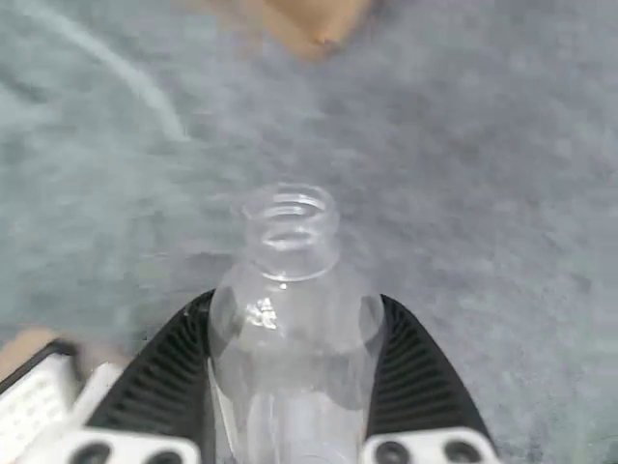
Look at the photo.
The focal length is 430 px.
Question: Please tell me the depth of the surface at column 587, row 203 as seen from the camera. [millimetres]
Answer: Approximately 251 millimetres.

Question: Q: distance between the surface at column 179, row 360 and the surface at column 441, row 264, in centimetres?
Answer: Approximately 18 centimetres.

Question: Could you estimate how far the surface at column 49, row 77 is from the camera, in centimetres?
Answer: Approximately 20 centimetres.

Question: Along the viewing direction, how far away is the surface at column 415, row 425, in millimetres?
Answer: Approximately 84 millimetres.

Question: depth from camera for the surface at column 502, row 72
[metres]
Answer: Approximately 0.22 metres.

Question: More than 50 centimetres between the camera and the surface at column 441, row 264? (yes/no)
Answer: No.

